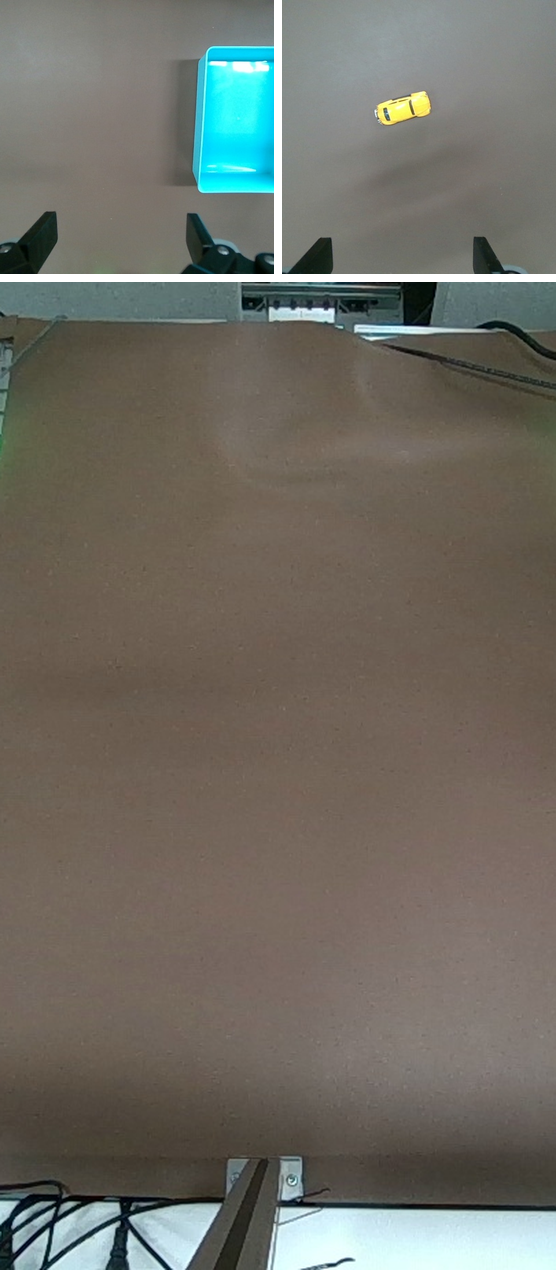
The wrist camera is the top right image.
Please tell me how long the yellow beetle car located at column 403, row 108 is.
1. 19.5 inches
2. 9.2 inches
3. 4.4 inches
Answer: 3
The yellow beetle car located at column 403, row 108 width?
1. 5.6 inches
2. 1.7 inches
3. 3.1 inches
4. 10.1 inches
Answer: 2
